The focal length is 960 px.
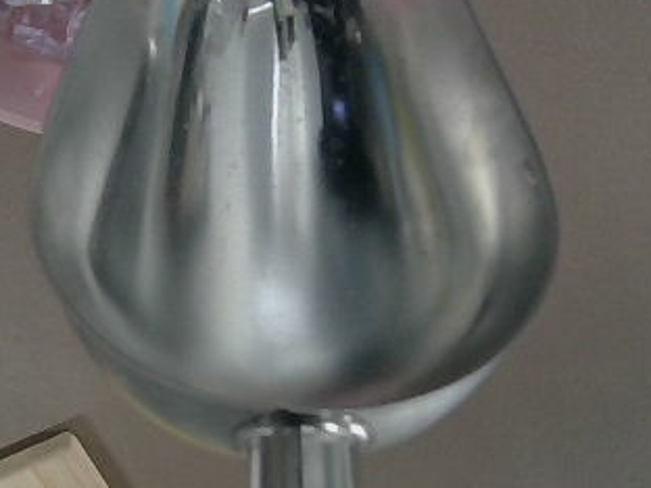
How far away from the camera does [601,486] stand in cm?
47.2

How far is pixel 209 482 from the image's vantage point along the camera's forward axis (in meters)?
0.45

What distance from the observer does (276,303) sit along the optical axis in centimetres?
13.4

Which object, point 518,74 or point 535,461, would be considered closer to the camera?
point 518,74

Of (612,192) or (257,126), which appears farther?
(612,192)

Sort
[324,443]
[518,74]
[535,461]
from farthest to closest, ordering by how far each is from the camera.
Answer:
[535,461], [518,74], [324,443]

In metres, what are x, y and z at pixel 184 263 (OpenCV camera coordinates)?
(-0.020, 0.003, 0.137)

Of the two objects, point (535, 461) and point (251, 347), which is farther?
point (535, 461)

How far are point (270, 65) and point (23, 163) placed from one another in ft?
0.88

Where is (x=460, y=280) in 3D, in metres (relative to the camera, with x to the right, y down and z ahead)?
(0.019, 0.005, 0.143)

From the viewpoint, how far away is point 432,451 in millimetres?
455

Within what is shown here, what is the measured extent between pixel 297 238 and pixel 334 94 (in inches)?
0.87

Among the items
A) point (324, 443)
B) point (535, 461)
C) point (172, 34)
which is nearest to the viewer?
point (324, 443)

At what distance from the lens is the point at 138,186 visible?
0.14 m

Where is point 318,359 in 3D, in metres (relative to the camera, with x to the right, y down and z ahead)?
(-0.001, 0.016, 0.133)

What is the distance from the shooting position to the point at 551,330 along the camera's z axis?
43.8 cm

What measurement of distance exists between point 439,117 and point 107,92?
0.05 m

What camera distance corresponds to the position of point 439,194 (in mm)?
143

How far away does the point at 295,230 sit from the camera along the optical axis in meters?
0.14

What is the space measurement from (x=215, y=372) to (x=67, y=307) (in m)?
0.03

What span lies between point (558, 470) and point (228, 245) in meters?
0.37

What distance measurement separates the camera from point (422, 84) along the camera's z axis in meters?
0.15

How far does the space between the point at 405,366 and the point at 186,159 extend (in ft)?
0.14
